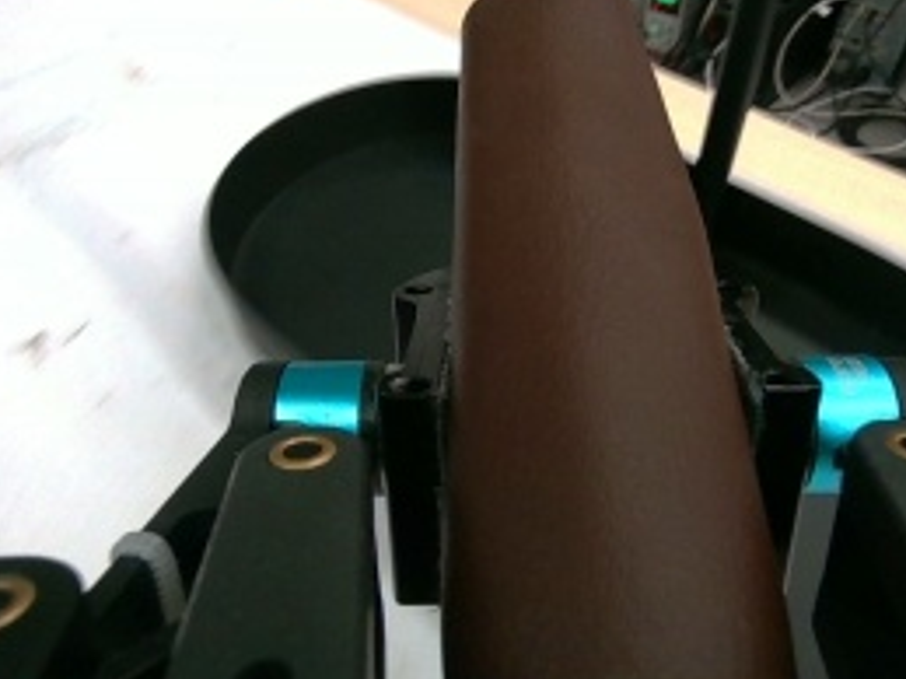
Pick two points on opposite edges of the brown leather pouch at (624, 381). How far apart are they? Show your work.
Physical size ≈ 3.3 cm
Edge pixels: (451, 384), (731, 380)
Size in the image = √((731 − 451)² + (384 − 380)²) = 280 px
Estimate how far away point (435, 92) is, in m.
0.316
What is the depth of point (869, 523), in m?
0.070
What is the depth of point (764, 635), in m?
0.071
